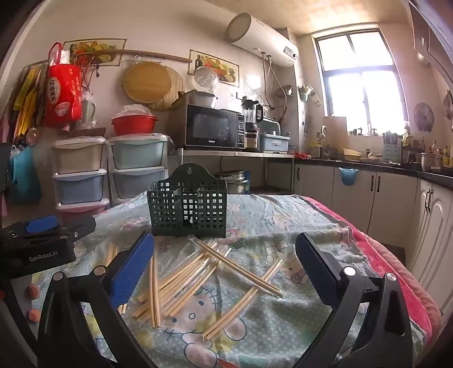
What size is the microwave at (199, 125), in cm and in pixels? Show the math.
Real span ≈ 57.2 cm
Edges: (166, 125), (245, 127)
Span in the image = sqrt((245 - 166)^2 + (127 - 125)^2) = 79 px
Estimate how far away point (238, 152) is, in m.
1.18
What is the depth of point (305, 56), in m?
1.75
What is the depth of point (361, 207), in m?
1.12
